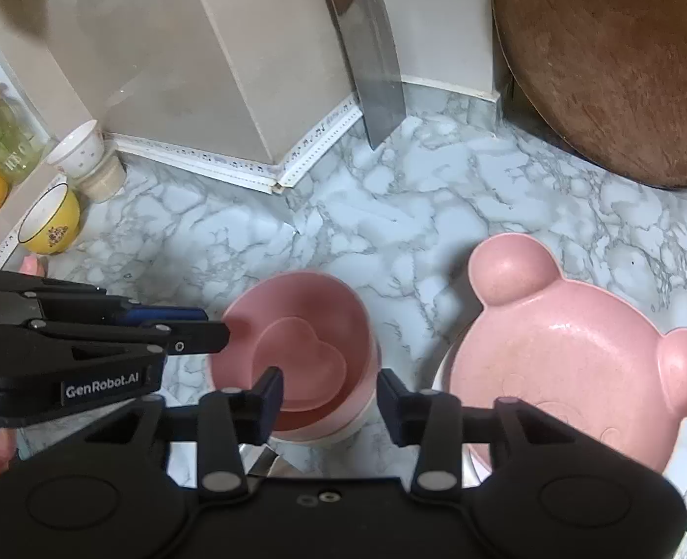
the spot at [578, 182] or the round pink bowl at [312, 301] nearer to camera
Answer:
The round pink bowl at [312, 301].
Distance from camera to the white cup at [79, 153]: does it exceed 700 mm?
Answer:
No.
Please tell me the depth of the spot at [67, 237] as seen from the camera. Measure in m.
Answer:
0.472 m.
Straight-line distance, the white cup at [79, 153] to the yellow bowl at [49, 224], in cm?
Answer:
12.1 cm.
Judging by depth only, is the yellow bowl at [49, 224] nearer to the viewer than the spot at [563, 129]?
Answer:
No.
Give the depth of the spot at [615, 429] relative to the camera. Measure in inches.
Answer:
8.0 in.
